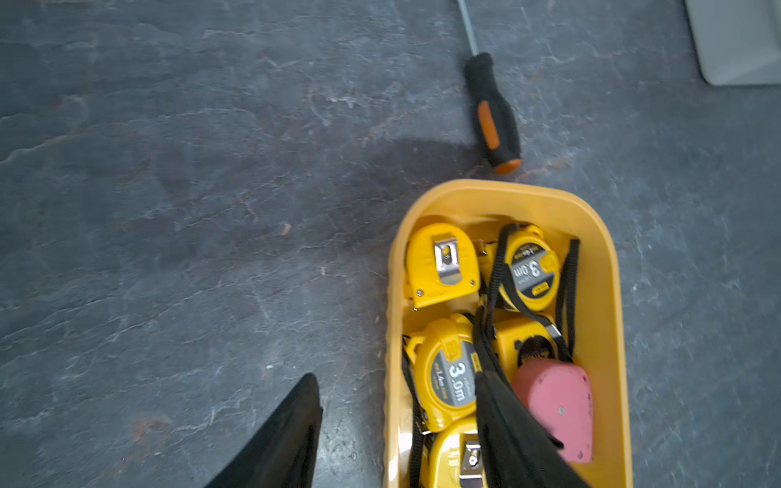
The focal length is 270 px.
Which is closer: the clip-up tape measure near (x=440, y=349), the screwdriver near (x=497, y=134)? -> the clip-up tape measure
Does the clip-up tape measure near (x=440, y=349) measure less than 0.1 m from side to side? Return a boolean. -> true
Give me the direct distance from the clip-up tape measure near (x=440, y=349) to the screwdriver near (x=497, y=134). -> approximately 162 mm
